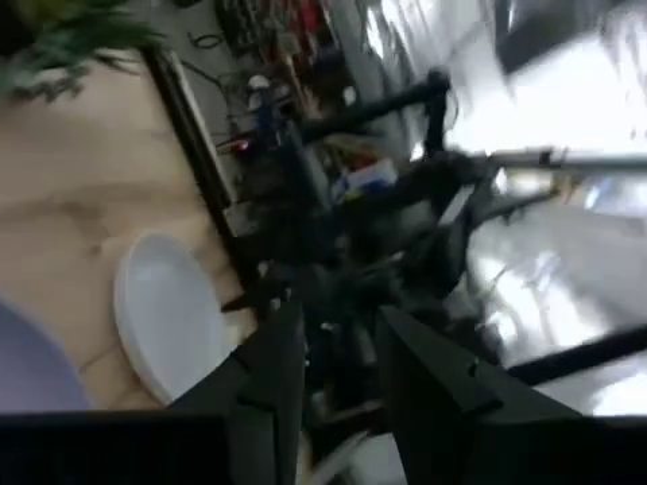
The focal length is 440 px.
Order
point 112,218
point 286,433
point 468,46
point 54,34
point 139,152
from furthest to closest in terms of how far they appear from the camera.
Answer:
point 468,46, point 139,152, point 112,218, point 54,34, point 286,433

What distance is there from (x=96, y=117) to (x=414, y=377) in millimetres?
452

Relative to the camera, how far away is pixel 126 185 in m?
0.436

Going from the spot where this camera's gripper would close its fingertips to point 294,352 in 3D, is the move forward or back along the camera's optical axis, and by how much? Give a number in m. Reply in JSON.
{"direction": "back", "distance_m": 0.031}

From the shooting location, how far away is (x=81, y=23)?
333 millimetres

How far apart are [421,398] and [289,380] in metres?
0.025

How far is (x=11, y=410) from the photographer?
0.235m

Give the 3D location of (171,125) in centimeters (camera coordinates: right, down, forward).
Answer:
(-21.2, -16.3, 60.1)

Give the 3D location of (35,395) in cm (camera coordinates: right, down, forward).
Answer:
(-17.3, 9.2, 25.2)

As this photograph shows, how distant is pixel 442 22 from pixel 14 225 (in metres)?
3.770

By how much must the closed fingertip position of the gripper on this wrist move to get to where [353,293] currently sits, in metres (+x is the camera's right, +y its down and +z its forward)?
(0.026, 0.034, 0.364)

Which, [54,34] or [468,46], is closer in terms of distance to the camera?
[54,34]

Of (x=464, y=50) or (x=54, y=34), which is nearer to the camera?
(x=54, y=34)

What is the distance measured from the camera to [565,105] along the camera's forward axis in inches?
128.82

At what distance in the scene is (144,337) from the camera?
1.200ft

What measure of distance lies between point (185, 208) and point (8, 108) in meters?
0.245

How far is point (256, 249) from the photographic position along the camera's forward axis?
683 mm

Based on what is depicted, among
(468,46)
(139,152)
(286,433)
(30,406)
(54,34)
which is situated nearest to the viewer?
(286,433)

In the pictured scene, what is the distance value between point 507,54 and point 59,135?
12.004 ft

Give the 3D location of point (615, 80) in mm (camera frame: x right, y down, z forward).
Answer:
(2059, -1149, 3155)

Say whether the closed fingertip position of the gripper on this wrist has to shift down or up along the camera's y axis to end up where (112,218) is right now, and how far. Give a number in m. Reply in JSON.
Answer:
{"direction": "up", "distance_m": 0.042}

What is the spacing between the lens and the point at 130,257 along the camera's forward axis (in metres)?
0.376

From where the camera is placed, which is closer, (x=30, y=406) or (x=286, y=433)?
(x=286, y=433)

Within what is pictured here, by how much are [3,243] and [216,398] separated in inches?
11.64

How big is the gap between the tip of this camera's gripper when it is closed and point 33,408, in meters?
0.239

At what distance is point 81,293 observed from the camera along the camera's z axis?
1.079 ft

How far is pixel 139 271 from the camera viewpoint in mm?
392
